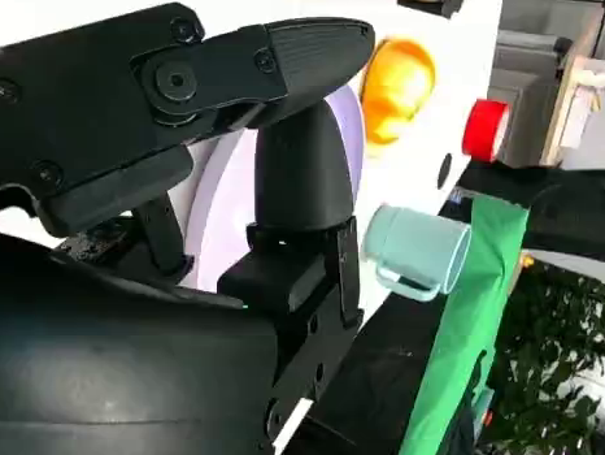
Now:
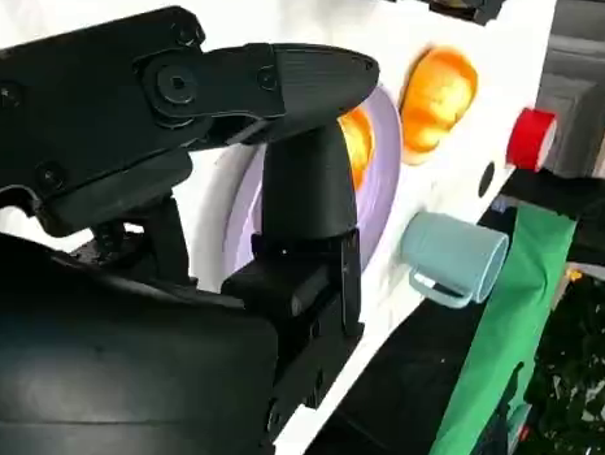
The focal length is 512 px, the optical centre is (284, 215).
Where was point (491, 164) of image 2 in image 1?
[448, 155]
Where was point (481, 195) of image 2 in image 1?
[439, 187]
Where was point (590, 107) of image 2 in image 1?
[534, 98]
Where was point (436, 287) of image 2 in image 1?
[402, 281]
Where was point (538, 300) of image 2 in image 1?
[497, 288]
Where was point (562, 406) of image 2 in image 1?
[520, 388]
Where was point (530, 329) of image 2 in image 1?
[491, 317]
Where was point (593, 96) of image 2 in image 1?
[537, 88]
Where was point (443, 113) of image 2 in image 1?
[404, 104]
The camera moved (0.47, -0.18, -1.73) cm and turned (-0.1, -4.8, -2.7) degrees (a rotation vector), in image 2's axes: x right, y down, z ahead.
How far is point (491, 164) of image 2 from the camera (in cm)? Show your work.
Match in image 1: (448, 155)
Lens distortion: small
Corrected for the turn = (448, 155) rotated by (0.1, 4.8, 2.7) degrees = (500, 161)
Disparity in x = 500 - 491 = 9 px, too small to triangulate
Depth by eye ≈ 74.0 cm
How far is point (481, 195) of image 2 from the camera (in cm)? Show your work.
Match in image 1: (439, 187)
Lens distortion: small
Corrected for the turn = (439, 187) rotated by (0.1, 4.8, 2.7) degrees = (488, 194)
Disparity in x = 488 - 481 = 7 px, too small to triangulate
Depth by eye ≈ 76.0 cm
